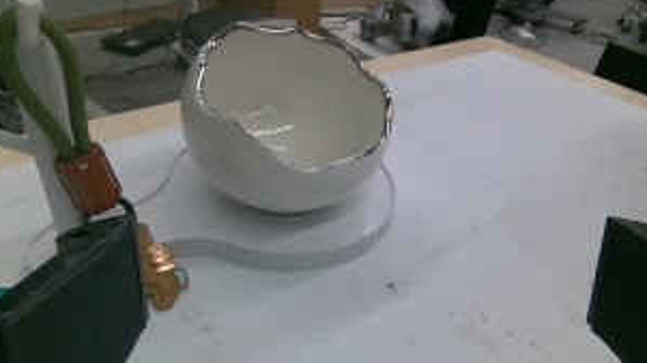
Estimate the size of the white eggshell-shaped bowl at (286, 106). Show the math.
Physical size ≈ 12.3 cm
Opposite edges: (186, 86), (380, 154)
Apparent size = sqrt((380 - 186)^2 + (154 - 86)^2) = 206 px
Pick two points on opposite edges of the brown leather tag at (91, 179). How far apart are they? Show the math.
Physical size ≈ 2.1 cm
Opposite edges: (70, 190), (110, 170)
Apparent size = sqrt((110 - 70)^2 + (190 - 170)^2) = 45 px
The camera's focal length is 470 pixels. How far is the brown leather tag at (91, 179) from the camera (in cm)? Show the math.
Distance from the camera = focal length * physical size / apparent size = 470 * 2.1 / 45 = 21.9 cm
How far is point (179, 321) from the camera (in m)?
0.258
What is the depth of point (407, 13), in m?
2.313
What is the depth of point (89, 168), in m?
0.227
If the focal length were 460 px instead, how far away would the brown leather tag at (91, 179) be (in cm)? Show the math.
Distance from the camera = focal length * physical size / apparent size = 460 * 2.1 / 45 = 21.5 cm
